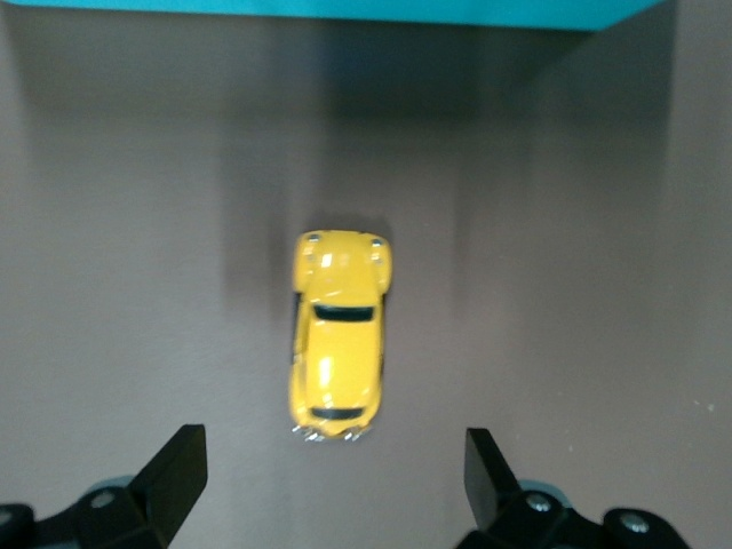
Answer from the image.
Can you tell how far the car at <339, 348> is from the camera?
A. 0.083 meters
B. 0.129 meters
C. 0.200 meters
C

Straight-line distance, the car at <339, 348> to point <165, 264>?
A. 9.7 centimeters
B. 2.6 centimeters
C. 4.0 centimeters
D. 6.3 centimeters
A

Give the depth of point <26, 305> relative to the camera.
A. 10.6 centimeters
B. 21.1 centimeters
B

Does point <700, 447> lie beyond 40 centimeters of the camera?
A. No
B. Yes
A

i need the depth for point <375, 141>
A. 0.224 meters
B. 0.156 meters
A

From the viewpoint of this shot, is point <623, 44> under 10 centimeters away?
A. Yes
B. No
B

